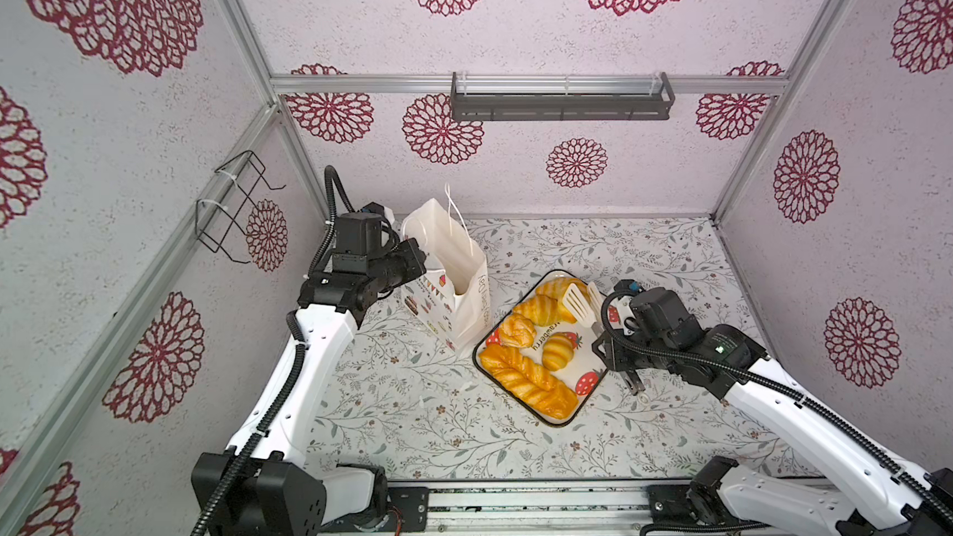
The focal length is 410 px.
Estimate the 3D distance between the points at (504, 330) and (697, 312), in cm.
49.0
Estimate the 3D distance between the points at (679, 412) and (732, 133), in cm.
72.1
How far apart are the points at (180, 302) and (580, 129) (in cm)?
92.8
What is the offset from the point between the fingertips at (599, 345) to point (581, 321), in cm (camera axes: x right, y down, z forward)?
-3.0, -4.2, 2.1
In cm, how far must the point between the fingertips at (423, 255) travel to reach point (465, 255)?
12.9
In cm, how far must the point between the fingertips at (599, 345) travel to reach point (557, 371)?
18.9
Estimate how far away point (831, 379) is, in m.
0.87
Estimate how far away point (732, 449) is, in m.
0.83
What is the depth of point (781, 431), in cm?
47.1
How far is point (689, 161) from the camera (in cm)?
114.7
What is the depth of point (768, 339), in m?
1.04
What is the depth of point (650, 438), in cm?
84.4
